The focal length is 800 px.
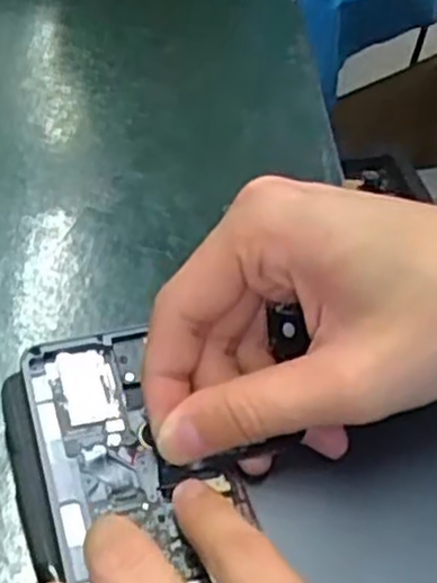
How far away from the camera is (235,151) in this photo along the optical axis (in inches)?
16.24

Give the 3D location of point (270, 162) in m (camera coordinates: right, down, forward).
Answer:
(0.026, -0.066, 0.411)

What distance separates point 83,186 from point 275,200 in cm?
14.9

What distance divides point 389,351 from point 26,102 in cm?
24.9

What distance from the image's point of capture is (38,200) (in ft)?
1.20

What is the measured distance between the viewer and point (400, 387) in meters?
0.25

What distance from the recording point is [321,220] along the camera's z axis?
24.7 cm

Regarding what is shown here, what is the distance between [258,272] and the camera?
9.89 inches

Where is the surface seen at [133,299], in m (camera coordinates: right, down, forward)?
(-0.037, 0.003, 0.345)

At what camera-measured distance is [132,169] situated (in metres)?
0.39

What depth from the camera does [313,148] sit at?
16.52 inches

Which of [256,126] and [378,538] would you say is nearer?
[378,538]

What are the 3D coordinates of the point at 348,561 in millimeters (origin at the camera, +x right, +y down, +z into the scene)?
(41, 87, 276)

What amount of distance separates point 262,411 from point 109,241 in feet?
0.45

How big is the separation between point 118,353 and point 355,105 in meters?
0.89

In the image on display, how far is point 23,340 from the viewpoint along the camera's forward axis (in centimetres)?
32.2

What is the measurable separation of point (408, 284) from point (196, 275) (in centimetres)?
6.4

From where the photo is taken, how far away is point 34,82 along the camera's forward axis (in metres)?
0.42

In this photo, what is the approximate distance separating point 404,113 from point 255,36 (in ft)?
2.32
